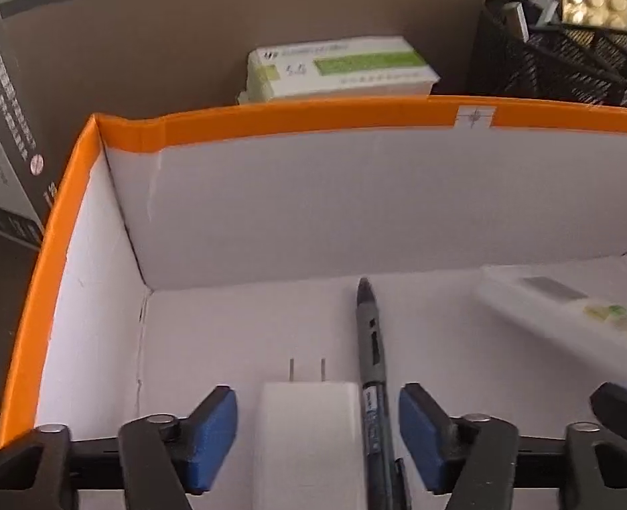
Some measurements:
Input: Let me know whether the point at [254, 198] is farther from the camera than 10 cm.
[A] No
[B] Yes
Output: B
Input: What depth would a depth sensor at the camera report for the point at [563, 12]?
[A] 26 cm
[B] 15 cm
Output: A
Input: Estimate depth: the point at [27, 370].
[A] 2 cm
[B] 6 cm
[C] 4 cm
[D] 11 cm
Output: D
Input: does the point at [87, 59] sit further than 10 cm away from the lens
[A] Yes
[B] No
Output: A
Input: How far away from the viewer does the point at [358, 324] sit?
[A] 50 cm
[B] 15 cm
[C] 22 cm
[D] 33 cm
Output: C
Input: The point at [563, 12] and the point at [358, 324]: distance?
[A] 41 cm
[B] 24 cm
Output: B
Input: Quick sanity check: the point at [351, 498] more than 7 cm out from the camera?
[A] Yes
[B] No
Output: A
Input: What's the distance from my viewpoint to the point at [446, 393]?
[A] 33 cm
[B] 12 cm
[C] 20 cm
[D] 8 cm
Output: C
